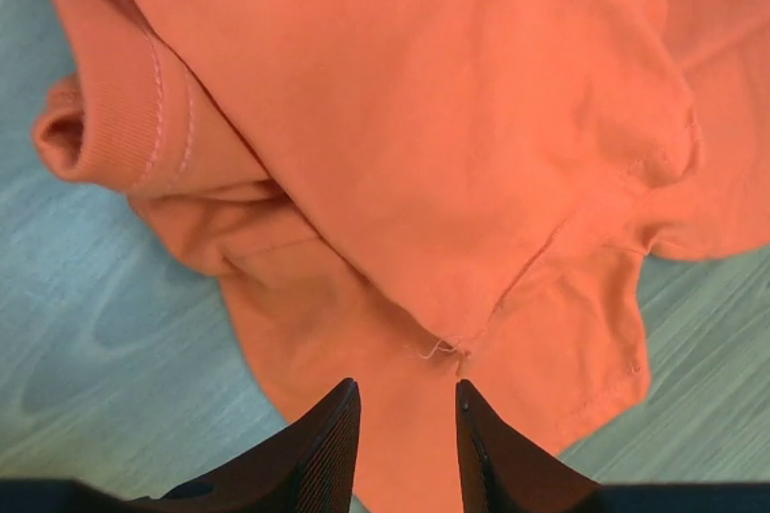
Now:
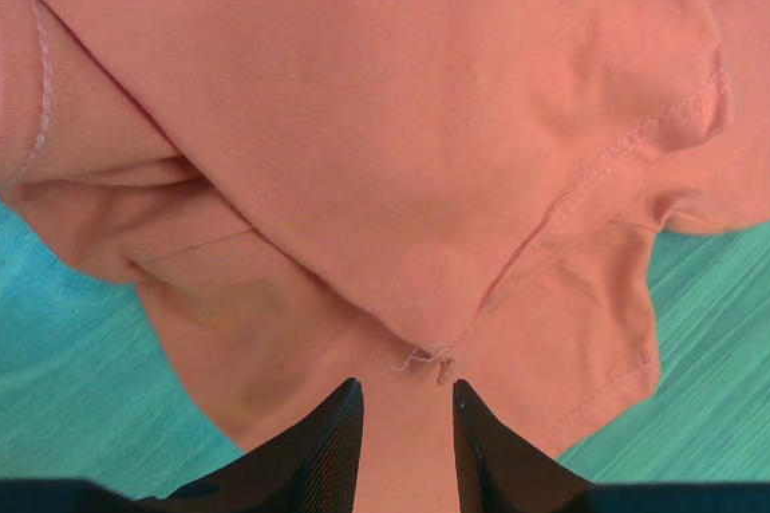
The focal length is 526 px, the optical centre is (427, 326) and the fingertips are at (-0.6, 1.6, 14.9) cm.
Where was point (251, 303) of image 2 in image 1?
[311, 295]
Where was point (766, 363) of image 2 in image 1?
[751, 381]
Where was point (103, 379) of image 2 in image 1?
[186, 356]
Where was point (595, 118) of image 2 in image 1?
[591, 159]
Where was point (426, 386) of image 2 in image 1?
[447, 376]
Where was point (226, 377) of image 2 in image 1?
[284, 359]
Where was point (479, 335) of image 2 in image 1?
[492, 335]
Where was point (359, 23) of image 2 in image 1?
[406, 84]
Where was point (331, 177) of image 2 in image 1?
[380, 199]
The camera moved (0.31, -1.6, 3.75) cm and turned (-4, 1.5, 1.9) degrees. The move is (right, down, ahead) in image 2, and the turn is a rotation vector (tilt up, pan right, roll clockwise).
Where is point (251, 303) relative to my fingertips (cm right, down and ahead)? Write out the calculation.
Same point in image 1: (311, 295)
Lens distortion: small
Corrected for the turn = (311, 295) rotated by (4, -1.5, -1.9) degrees = (294, 262)
Shift in x = 294 − 251 = 43 px
Pixels from centre = 294 − 427 = -133 px
Depth = (focal length × move right − pixels from centre × move ahead) / shift = (526 × 0.31 − (-133) × 3.75) / 43 = (163.06 − (-498.75)) / 43 = 661.81 / 43 = 15.4 cm
Right of the camera = (x − centre x) × depth / focal length = (251 − 427) × 15.4 / 526 = -5.2 cm
Down from the camera = (y − centre y) × depth / focal length = (303 − 326) × 15.4 / 526 = -0.7 cm
From the fingertips = (right, down, depth) − fingertips = (-5.2, -0.7, 15.4) − (-0.6, 1.6, 14.9) = (-4.6, -2.3, 0.5) cm
Between the fingers? no
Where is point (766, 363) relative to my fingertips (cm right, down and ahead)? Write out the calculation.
Same point in image 1: (751, 381)
Lens distortion: small
Corrected for the turn = (751, 381) rotated by (4, -1.5, -1.9) degrees = (732, 333)
Shift in x = 732 − 766 = -34 px
Pixels from centre = 732 − 427 = 305 px
Depth = (focal length × move right − pixels from centre × move ahead) / shift = (526 × 0.31 − 305 × 3.75) / (-34) = (163.06 − 1143.75) / (-34) = -980.69 / (-34) = 28.8 cm
Right of the camera ≈ 18.9 cm
Down from the camera ≈ 2.1 cm
From the fingertips = (right, down, depth) − fingertips = (18.9, 2.1, 28.8) − (-0.6, 1.6, 14.9) = (19.5, 0.5, 13.9) cm
Between the fingers? no
